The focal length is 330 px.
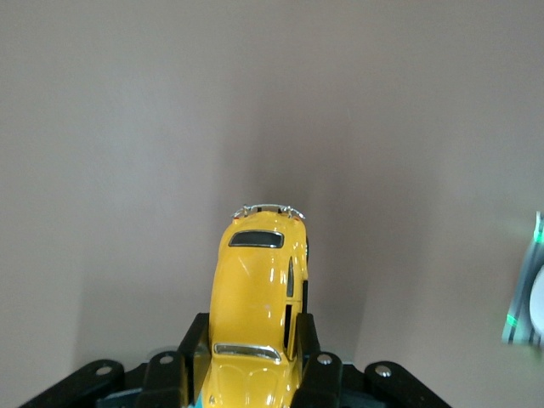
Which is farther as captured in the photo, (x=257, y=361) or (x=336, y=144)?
(x=336, y=144)

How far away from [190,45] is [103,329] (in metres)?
0.32

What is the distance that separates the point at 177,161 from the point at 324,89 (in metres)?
0.18

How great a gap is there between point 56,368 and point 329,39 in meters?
0.46

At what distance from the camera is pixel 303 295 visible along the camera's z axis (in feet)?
0.51

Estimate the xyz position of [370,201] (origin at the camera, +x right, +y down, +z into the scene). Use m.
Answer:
(0.115, -0.008, 0.397)

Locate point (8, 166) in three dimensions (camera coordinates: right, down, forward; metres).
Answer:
(-0.257, -0.040, 0.314)

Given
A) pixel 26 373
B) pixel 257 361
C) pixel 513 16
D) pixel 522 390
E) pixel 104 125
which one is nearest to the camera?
pixel 257 361

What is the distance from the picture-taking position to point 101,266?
1.136ft

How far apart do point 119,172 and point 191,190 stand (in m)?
0.07

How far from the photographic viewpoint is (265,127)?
0.36 meters

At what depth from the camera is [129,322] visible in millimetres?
361

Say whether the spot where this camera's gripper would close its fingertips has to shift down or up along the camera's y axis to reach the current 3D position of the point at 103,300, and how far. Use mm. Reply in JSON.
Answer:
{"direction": "down", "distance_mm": 38}

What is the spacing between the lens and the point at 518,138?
427mm

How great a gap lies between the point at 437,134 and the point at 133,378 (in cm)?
40.9

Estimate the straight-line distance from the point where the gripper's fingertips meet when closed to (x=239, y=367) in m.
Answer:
0.03

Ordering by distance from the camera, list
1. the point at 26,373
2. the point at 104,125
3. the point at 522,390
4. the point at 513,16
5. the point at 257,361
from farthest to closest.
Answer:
the point at 522,390 > the point at 513,16 > the point at 26,373 > the point at 104,125 > the point at 257,361

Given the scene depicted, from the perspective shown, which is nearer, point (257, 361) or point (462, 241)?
point (257, 361)

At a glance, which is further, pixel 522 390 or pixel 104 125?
pixel 522 390

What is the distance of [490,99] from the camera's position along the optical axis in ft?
1.34

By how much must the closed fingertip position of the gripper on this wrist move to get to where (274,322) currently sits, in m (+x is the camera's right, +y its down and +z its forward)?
(0.010, -0.015, -0.030)

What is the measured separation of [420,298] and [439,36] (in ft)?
1.07

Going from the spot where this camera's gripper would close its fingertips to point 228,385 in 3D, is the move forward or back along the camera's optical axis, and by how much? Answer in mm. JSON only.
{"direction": "back", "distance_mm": 31}

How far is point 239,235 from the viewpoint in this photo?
15.0 cm

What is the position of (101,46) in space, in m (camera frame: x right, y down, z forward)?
(-0.167, -0.156, 0.314)

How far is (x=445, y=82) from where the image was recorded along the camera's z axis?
1.289 ft

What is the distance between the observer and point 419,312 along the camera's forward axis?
1.435 ft
